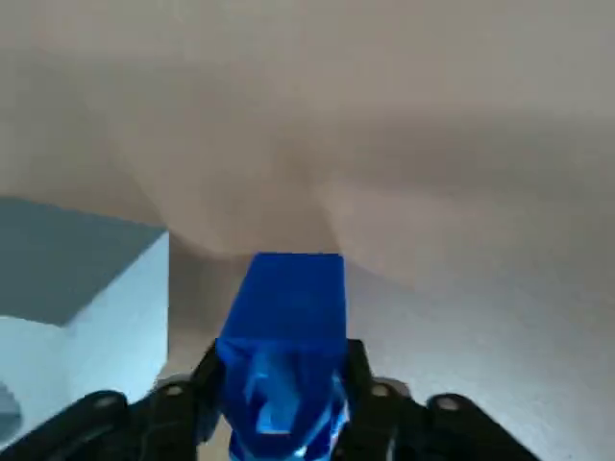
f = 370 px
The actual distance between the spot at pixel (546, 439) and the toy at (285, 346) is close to 19.6 cm.
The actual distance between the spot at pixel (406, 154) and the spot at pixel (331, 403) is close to 10.5 cm.
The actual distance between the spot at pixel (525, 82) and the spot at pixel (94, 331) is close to 19.2 cm.
